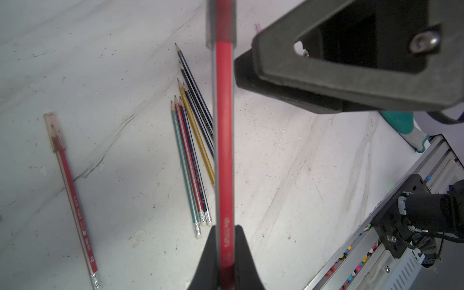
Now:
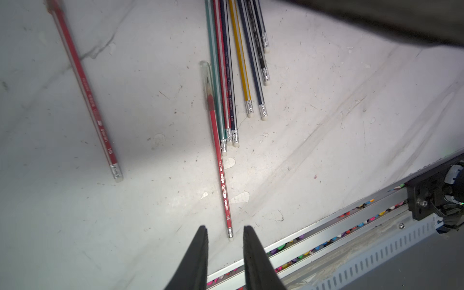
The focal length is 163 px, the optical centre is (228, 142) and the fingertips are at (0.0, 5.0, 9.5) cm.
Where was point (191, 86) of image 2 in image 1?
[166, 182]
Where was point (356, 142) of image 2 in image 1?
[313, 196]
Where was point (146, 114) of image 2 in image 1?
[128, 214]
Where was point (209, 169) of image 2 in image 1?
[189, 254]
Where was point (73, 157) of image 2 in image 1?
[52, 276]
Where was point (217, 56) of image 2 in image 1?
[185, 156]
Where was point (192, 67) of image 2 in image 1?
[166, 167]
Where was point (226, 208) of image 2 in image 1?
out of view
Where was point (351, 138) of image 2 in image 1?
[307, 193]
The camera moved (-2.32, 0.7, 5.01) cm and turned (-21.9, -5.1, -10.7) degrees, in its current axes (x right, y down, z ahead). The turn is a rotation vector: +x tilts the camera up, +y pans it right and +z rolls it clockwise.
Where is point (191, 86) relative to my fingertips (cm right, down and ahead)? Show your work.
Same point in image 1: (166, 182)
Lens distortion: small, but non-square pixels can throw off triangulation
Estimated depth ≈ 18.1 cm
Right of the camera ≈ -4.1 cm
Down from the camera ≈ -5.9 cm
Offset = (right, down, depth) - fingertips = (-4.1, -5.9, 18.1) - (0.0, 5.0, 9.5) = (-4.1, -10.9, 8.6) cm
Between the fingers? no
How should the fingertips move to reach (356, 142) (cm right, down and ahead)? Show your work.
Same point in image 1: (313, 196)
Lens distortion: small
Corrected for the turn = (313, 196) rotated by (21.9, 5.1, 10.7) degrees = (320, 149)
Parallax in x = 320 - 356 = -36 px
Pixels from centre = 320 - 228 = 92 px
Depth = (focal length × move right - pixels from centre × move ahead) / parallax = (163 × (-2.32) - 92 × 5.01) / (-36) = (-378.16 - 460.92) / (-36) = -839.08 / (-36) = 23.3 cm
Right of the camera = (x - centre x) × depth / focal length = (356 - 228) × 23.3 / 163 = 18.3 cm
Down from the camera = (y - centre y) × depth / focal length = (142 - 142) × 23.3 / 163 = 0.0 cm
Offset = (right, down, depth) - fingertips = (18.3, 0.0, 23.3) - (0.0, 5.0, 9.5) = (18.3, -5.0, 13.8) cm
Between the fingers? no
